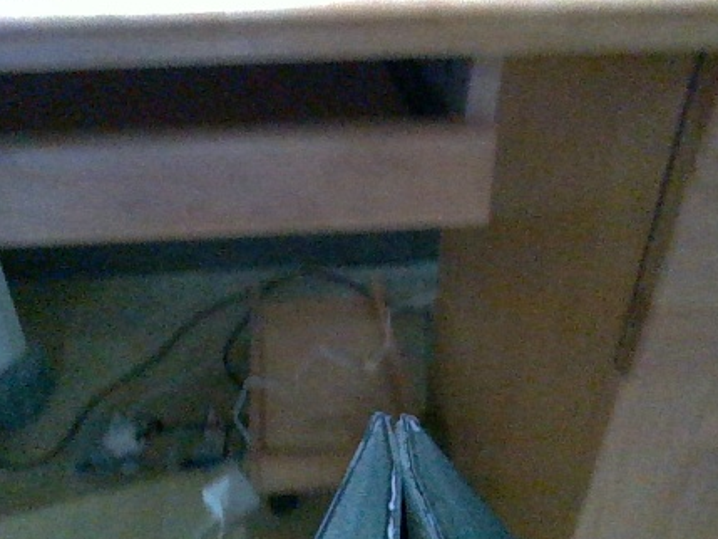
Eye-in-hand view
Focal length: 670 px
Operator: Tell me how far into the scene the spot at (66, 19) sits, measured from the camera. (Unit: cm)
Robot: 27
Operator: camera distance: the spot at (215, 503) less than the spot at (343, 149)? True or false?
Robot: false
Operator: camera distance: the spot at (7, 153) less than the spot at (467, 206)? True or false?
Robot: true
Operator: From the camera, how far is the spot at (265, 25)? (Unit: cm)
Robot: 28
